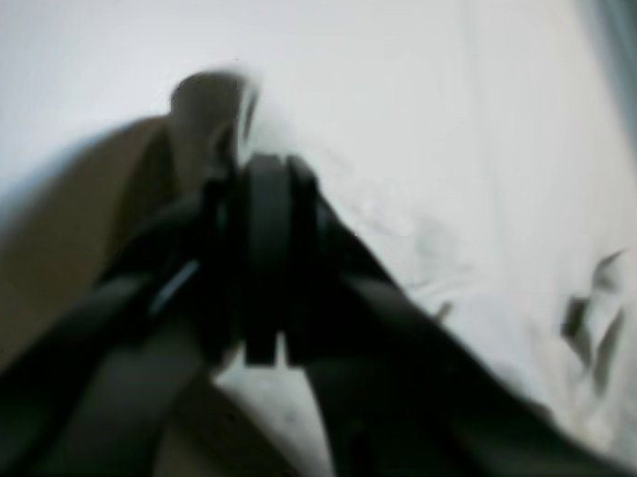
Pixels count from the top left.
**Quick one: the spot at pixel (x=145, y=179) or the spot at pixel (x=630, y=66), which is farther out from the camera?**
spot at pixel (x=630, y=66)

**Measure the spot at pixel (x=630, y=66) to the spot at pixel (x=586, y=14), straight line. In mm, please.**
112

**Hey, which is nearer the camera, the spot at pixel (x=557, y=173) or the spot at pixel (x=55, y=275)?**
spot at pixel (x=55, y=275)

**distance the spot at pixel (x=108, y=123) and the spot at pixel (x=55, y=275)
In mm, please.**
57

